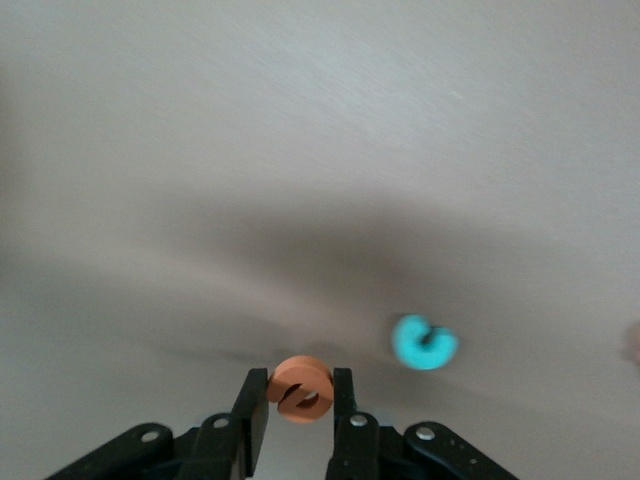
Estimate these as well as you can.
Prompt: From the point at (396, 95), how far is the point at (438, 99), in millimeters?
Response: 17 mm

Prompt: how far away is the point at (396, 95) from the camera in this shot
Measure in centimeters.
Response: 16.1 cm

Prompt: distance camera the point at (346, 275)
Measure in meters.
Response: 0.179 m

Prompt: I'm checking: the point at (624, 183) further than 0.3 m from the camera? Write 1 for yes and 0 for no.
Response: 0

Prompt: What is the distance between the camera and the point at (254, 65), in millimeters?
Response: 163 mm

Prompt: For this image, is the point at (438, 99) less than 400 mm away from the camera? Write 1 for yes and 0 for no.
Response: 1

